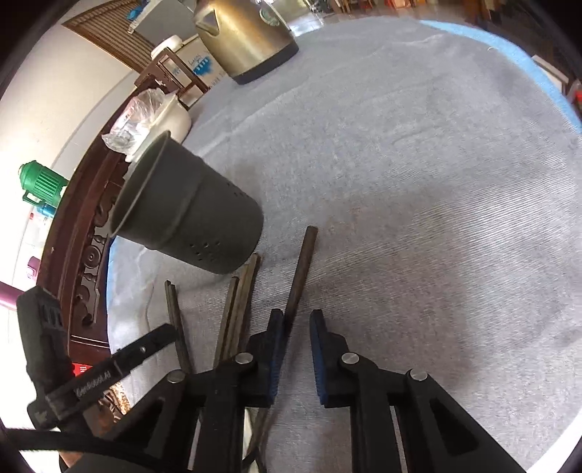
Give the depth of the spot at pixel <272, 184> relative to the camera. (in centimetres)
18.3
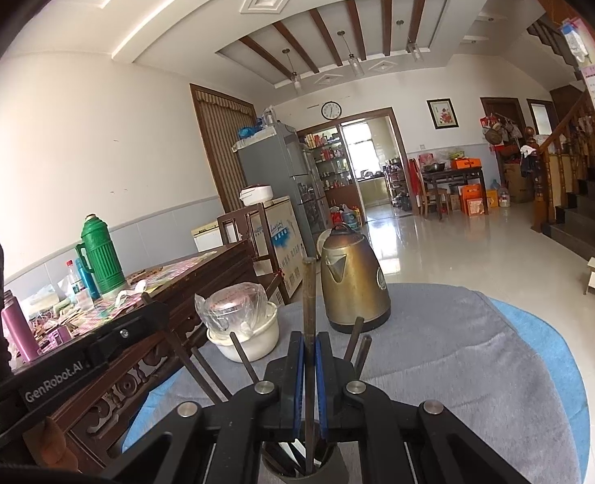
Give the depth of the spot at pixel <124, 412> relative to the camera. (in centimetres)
36.4
